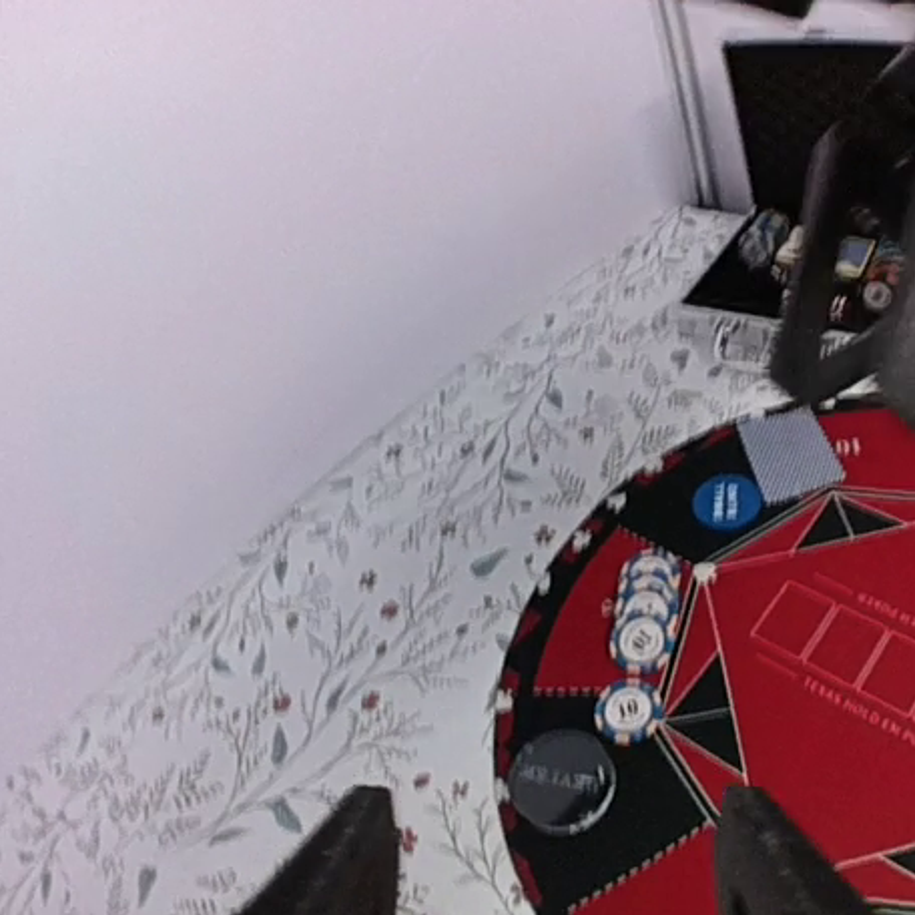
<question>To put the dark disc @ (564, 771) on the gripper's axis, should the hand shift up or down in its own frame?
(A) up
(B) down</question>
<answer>(B) down</answer>
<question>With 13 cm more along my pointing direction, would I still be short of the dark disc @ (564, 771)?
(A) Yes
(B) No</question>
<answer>(A) Yes</answer>
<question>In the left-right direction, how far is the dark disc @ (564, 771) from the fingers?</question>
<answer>Right by 0.3 cm</answer>
